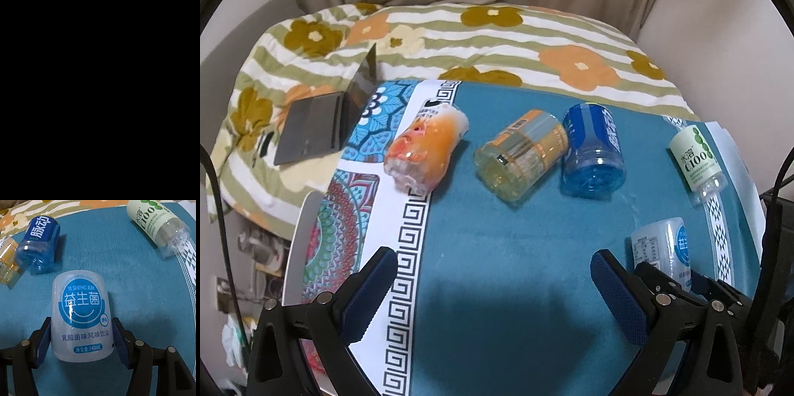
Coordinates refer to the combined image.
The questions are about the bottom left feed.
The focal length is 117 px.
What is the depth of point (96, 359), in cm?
7.9
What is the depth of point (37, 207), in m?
0.698
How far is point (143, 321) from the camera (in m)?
0.126
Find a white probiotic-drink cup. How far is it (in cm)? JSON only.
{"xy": [82, 313], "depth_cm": 8.7}
